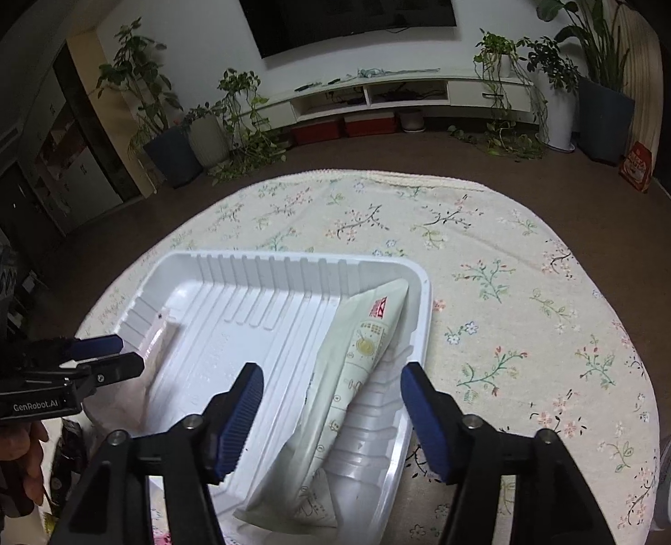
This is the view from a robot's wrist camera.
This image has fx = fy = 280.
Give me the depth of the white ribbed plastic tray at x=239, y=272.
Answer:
Estimated at 22.7cm.
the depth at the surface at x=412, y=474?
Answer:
The camera is 11.0cm from the surface at x=412, y=474.
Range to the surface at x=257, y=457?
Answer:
I'd estimate 13.4cm.
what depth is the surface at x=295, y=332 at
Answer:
It's roughly 20.0cm from the lens.
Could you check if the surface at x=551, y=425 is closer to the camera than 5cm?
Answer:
No.
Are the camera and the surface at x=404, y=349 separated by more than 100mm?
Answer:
Yes.
